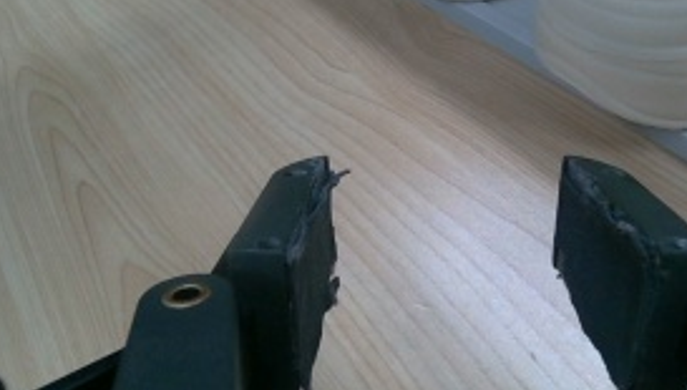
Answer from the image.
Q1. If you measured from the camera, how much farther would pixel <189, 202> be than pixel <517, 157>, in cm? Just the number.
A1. 4.0

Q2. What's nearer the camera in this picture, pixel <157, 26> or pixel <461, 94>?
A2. pixel <461, 94>

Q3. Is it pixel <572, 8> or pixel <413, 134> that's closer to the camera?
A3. pixel <572, 8>

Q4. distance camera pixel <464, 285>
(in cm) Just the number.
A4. 19.0

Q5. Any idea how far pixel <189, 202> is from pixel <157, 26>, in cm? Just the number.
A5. 13.3

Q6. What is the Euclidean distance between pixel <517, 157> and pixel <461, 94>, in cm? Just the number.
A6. 4.1

